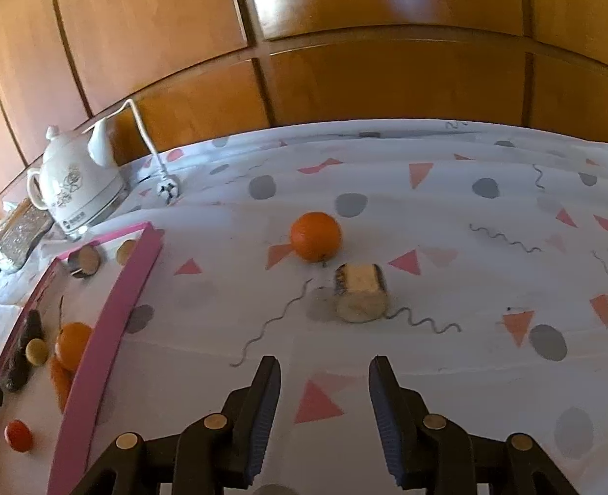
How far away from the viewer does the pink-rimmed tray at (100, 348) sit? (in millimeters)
177 mm
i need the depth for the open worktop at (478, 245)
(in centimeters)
21.3 cm
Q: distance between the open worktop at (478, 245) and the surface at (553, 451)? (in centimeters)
16.5 cm
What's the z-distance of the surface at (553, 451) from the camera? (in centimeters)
8.7 cm
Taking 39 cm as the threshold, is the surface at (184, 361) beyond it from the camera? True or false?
false
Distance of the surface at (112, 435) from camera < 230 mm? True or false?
true
